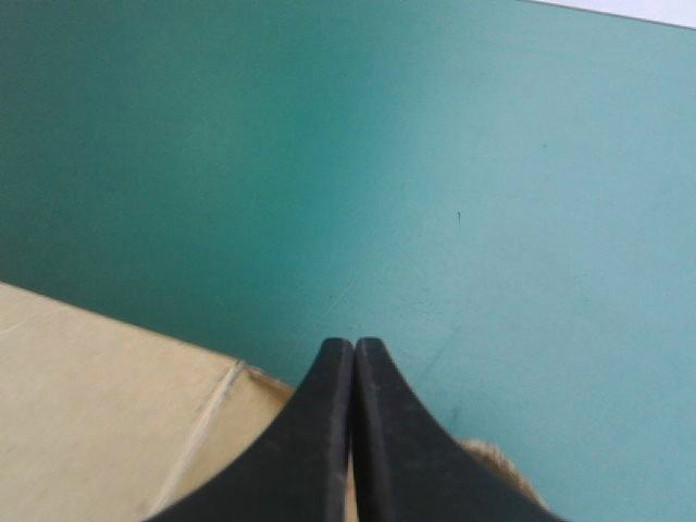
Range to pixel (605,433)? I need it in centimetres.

35.2 cm

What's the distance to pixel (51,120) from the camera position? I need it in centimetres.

43.6 cm

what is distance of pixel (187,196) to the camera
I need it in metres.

0.418 m

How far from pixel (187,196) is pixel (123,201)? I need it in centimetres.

5.0 cm

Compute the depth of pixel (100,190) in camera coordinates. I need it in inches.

16.6 in

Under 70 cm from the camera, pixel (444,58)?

Yes

